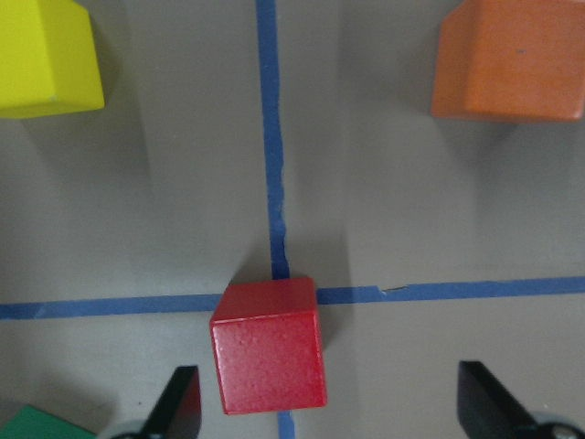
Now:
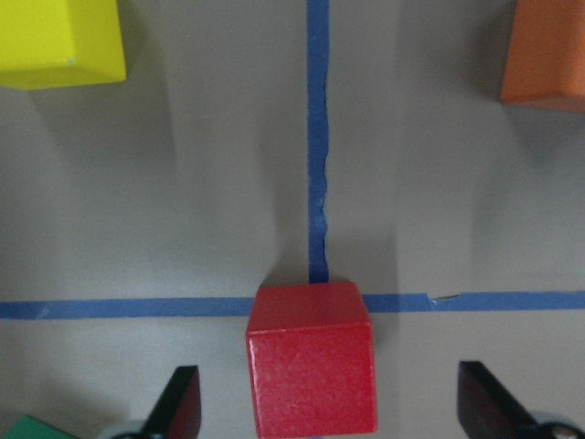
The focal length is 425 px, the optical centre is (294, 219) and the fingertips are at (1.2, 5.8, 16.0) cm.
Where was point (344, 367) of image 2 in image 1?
[294, 349]
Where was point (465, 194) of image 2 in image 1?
[406, 197]
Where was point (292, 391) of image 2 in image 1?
[252, 372]
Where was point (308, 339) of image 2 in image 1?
[262, 326]
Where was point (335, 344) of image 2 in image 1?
[285, 330]
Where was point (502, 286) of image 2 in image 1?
[444, 278]
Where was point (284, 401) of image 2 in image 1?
[245, 380]
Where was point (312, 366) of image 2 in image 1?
[267, 349]
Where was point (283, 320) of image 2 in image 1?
[243, 311]
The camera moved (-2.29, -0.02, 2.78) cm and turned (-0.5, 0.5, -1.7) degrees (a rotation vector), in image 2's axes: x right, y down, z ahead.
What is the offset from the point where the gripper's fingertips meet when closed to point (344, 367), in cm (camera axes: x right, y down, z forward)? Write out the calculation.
Match in image 1: (294, 349)
Lens distortion: small
Corrected for the turn = (294, 349) rotated by (0.5, -0.5, 1.7) degrees = (287, 345)
Parallax in x = 287 - 344 = -57 px
Pixels from centre = 287 - 294 = -7 px
Depth = (focal length * move right - pixels from centre * move ahead) / parallax = (425 * (-2.29) - (-7) * 2.78) / (-57) = (-973.25 - (-19.46)) / (-57) = -953.79 / (-57) = 16.7 cm
Right of the camera = (x - centre x) * depth / focal length = (344 - 294) * 16.7 / 425 = 2.0 cm
Down from the camera = (y - centre y) * depth / focal length = (367 - 219) * 16.7 / 425 = 5.8 cm
From the fingertips = (right, down, depth) - fingertips = (2.0, 5.8, 16.7) - (1.2, 5.8, 16.0) = (0.8, 0.0, 0.7) cm
Is that point where the fingertips would close? maybe
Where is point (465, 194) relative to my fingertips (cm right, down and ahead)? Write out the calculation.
Match in image 1: (406, 197)
Lens distortion: small
Corrected for the turn = (406, 197) rotated by (0.5, -0.5, 1.7) degrees = (403, 197)
Parallax in x = 403 - 465 = -62 px
Pixels from centre = 403 - 294 = 109 px
Depth = (focal length * move right - pixels from centre * move ahead) / parallax = (425 * (-2.29) - 109 * 2.78) / (-62) = (-973.25 - 303.02) / (-62) = -1276.27 / (-62) = 20.6 cm
Right of the camera = (x - centre x) * depth / focal length = (465 - 294) * 20.6 / 425 = 8.3 cm
Down from the camera = (y - centre y) * depth / focal length = (194 - 219) * 20.6 / 425 = -1.2 cm
From the fingertips = (right, down, depth) - fingertips = (8.3, -1.2, 20.6) - (1.2, 5.8, 16.0) = (7.1, -7.0, 4.6) cm
Is that point where the fingertips would close? no
